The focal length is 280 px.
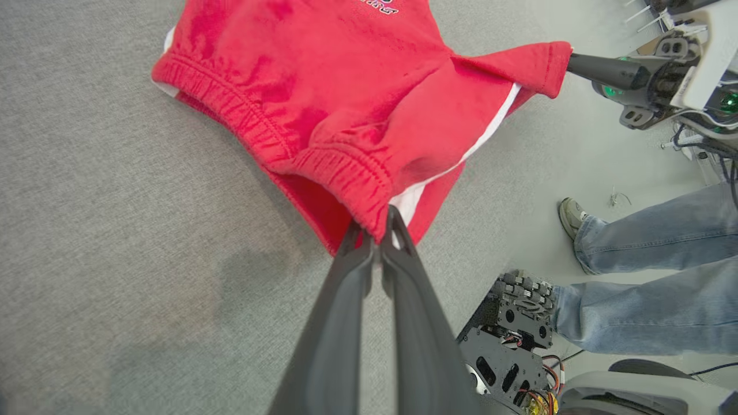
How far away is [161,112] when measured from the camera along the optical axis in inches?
7.05

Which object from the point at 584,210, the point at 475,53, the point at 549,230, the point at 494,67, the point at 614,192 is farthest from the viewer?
the point at 614,192

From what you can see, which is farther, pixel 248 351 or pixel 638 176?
pixel 638 176

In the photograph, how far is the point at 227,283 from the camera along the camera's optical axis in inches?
6.82

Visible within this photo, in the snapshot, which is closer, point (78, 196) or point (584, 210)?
point (78, 196)

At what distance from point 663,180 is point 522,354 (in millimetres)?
1641

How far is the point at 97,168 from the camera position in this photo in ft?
0.52

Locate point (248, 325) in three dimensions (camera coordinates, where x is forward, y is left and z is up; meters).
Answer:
(0.174, 0.075, -0.080)

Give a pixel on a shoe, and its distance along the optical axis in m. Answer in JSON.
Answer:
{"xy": [570, 215], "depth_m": 0.960}

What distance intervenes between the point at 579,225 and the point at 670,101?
0.87 meters

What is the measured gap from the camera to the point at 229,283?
0.17 meters

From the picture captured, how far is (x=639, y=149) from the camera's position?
4.675 feet

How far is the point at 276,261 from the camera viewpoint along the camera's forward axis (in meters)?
0.19

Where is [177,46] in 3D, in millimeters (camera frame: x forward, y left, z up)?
(164, 114, 90)

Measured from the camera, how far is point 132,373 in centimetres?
14.4

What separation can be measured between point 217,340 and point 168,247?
6.3 centimetres

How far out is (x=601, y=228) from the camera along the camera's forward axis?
0.88 m

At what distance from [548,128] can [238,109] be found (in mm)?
424
